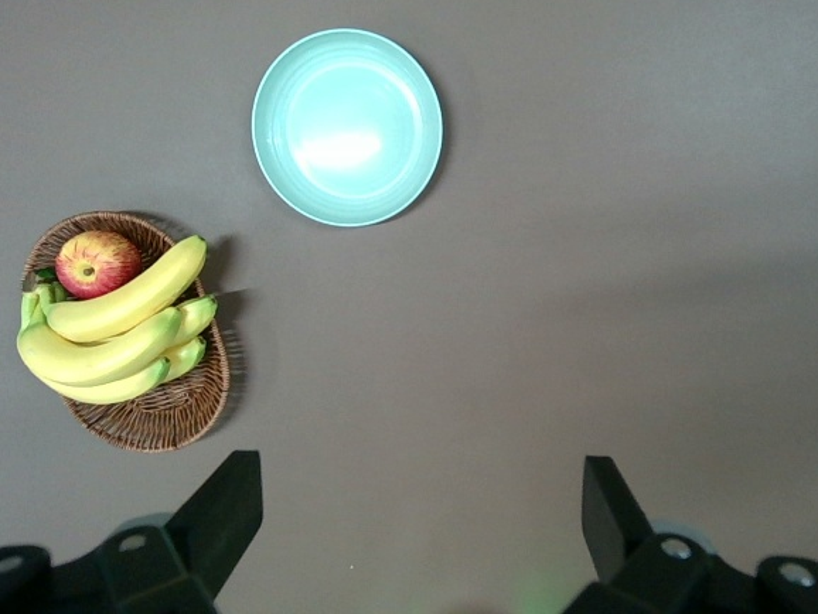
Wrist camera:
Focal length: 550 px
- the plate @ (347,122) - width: 19.7 cm
